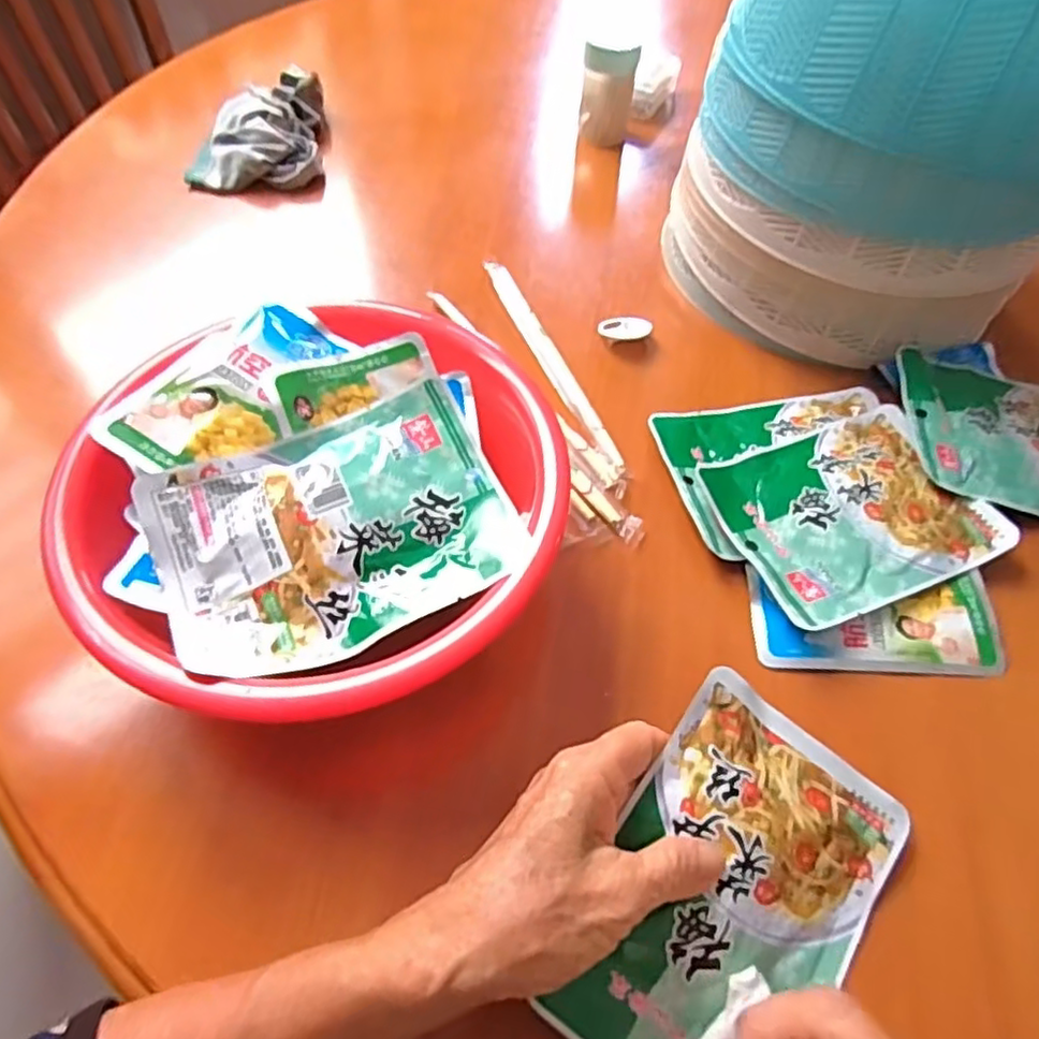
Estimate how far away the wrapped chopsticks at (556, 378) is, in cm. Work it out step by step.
Opposite edges: (487, 261), (622, 475)
Real size: about 16.9 cm
Size in the image = sqrt((622 - 487)^2 + (475 - 261)^2) = 253 px
Focal length: about 710 px
Distance = focal length * real size / size in the image = 710 * 16.9 / 253 = 47.4 cm
